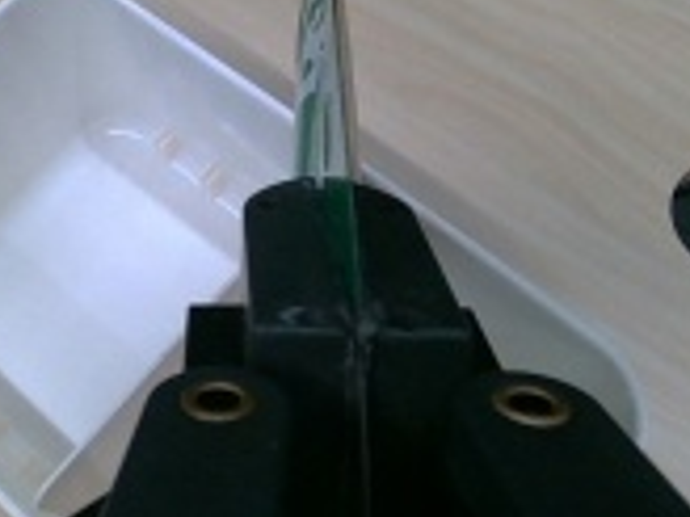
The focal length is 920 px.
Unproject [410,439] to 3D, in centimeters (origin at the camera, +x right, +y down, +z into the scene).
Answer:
(0.5, 1.5, 8.0)

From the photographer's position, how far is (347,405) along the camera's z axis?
8.1 centimetres

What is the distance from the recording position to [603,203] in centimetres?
37.1

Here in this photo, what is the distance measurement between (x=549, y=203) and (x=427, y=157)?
5.0cm

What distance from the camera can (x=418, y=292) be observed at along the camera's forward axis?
0.086 metres

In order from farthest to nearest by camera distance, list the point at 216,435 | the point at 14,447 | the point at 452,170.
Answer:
the point at 452,170 > the point at 14,447 > the point at 216,435

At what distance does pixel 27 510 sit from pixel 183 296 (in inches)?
4.03

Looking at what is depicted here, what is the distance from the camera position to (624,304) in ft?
1.177

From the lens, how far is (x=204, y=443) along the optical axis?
0.066 metres

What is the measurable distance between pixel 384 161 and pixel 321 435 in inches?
11.81

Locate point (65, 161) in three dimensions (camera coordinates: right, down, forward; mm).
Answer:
(-114, -39, 361)

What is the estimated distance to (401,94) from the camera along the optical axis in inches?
15.15

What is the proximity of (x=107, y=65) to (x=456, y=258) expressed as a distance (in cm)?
15.2

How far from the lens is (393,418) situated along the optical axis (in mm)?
80

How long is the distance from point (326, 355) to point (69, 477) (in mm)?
217

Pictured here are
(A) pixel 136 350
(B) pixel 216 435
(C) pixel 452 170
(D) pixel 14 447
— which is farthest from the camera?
(C) pixel 452 170

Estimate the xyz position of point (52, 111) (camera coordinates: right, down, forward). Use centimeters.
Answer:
(-11.3, -5.7, 34.0)

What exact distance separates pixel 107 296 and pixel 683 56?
0.256 metres

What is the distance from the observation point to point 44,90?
328 mm

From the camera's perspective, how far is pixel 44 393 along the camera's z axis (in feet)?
1.107

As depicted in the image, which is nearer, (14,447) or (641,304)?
(14,447)

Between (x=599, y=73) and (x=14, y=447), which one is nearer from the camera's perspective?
(x=14, y=447)

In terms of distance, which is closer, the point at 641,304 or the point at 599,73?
the point at 641,304
